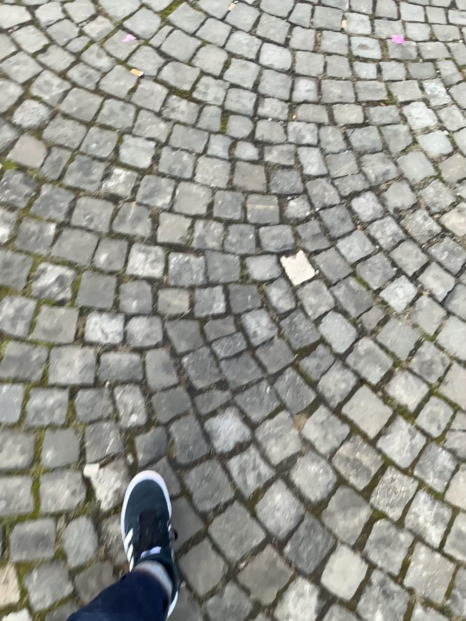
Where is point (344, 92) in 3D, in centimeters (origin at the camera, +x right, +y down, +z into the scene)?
(35, -66, 160)

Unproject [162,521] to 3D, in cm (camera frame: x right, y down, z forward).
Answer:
(-14, 44, 104)

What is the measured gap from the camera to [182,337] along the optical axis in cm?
126

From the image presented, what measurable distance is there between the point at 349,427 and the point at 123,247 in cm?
72

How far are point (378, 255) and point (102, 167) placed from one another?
0.79m

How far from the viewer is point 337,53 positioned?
64.4 inches

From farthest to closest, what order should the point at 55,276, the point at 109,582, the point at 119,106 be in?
the point at 119,106 > the point at 55,276 > the point at 109,582

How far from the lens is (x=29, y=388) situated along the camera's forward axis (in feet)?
3.82

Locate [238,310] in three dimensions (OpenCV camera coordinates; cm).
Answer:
(1, 2, 131)

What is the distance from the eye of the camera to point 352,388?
1.28 m

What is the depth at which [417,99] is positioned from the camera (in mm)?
1629

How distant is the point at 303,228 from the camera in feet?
4.65

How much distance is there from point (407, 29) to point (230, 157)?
0.81 metres

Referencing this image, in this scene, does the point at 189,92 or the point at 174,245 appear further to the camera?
the point at 189,92

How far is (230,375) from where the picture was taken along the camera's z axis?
125cm

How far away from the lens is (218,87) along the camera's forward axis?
1.53m

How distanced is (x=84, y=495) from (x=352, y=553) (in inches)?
24.0

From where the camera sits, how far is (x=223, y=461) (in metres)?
1.18

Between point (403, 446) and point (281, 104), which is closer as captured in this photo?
point (403, 446)

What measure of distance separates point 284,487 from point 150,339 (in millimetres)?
466

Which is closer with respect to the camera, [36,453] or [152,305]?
[36,453]

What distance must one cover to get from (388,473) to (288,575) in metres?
0.33

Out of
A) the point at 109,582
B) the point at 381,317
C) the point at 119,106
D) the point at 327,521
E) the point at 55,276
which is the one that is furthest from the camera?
the point at 119,106
